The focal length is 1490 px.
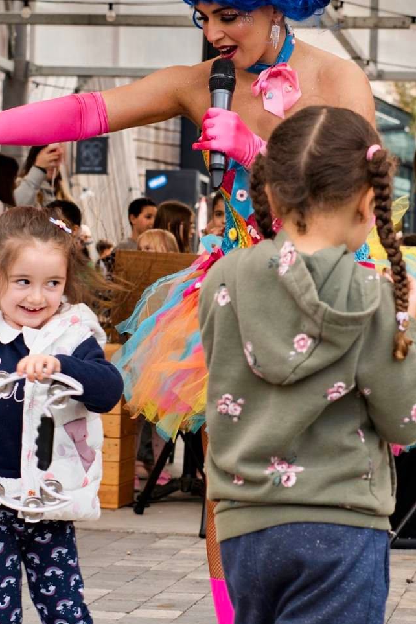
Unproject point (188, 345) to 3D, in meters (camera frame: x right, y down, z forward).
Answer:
(-0.04, 0.08, 3.37)

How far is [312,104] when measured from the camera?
313 centimetres

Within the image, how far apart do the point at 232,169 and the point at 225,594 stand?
0.93 metres

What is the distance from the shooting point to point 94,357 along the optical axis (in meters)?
3.00

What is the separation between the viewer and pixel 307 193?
2250 mm

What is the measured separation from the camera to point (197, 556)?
5.80 m

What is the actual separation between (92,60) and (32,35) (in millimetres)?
918

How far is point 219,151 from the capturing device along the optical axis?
303 cm

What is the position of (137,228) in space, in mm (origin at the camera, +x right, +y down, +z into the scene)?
(-492, -580, 10382)

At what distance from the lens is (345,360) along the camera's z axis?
7.26ft

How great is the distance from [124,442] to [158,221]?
214cm

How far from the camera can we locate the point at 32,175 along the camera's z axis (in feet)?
29.8

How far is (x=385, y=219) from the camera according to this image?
2205mm

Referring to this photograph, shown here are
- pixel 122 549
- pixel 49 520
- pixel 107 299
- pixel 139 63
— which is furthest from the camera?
pixel 139 63

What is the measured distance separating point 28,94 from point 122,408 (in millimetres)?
14308

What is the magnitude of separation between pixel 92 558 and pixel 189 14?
542 inches

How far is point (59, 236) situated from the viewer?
3026 mm

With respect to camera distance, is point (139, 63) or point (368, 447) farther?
point (139, 63)

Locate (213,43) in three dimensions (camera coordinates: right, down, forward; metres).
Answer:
(0.01, -0.59, 3.29)

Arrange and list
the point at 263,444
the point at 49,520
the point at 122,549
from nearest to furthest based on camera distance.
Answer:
the point at 263,444, the point at 49,520, the point at 122,549

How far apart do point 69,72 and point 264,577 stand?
59.7 ft

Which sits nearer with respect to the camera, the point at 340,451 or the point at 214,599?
the point at 340,451
